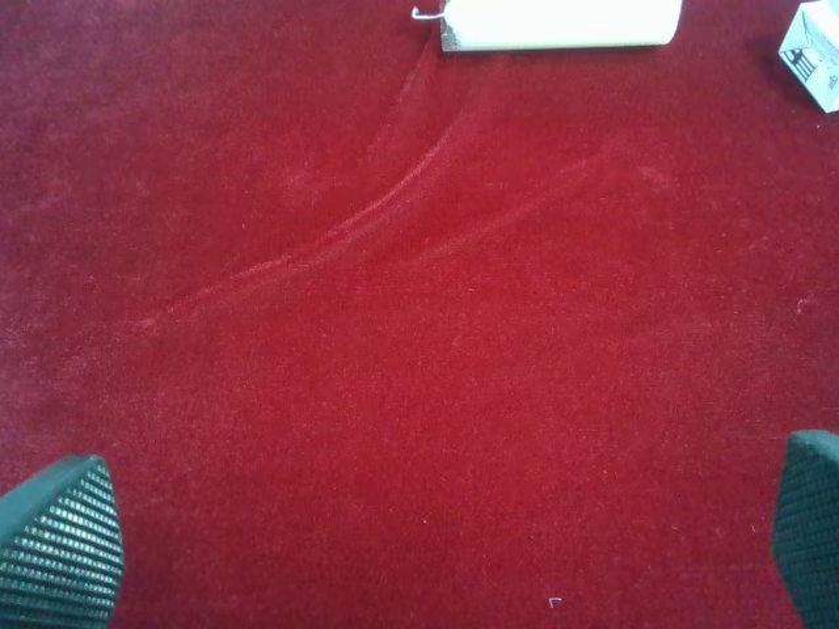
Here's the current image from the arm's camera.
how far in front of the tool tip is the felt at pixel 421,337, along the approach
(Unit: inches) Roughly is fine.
Close to 11 in.
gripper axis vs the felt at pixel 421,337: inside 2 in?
no
